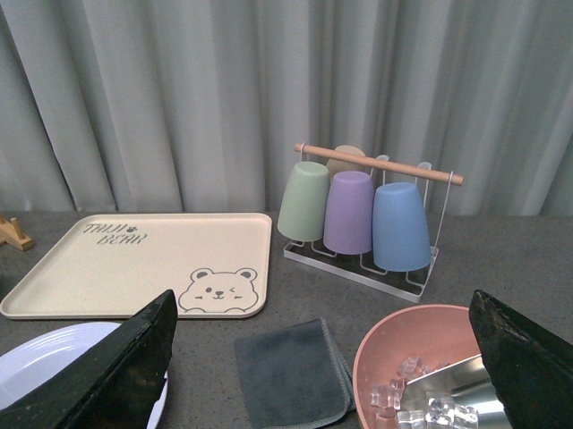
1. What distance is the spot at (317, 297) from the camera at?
Around 21.0 in.
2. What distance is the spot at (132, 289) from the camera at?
Around 21.7 in.
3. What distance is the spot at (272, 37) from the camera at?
Around 24.0 in.
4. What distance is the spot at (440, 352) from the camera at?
Around 15.3 in.
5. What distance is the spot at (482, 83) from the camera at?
Around 24.9 in.
